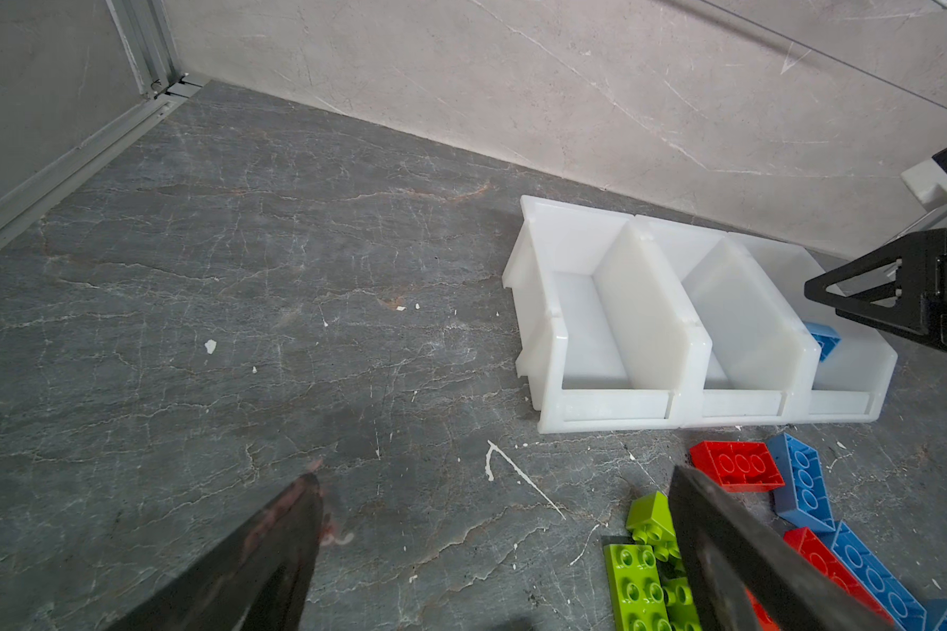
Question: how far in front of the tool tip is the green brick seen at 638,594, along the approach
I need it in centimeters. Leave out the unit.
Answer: 5.5

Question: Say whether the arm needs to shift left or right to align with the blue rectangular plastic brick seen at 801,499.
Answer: right

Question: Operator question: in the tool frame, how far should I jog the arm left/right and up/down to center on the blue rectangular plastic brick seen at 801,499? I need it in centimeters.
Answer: right: 24.0 / down: 17.5

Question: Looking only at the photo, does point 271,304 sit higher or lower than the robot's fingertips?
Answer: higher

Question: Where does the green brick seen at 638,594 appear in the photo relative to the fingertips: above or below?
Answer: below

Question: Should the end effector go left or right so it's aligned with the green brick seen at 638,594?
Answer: right

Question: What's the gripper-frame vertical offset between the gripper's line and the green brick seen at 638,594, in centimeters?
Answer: down: 16.0

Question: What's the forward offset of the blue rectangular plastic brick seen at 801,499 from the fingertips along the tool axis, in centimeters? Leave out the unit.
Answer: 12.2

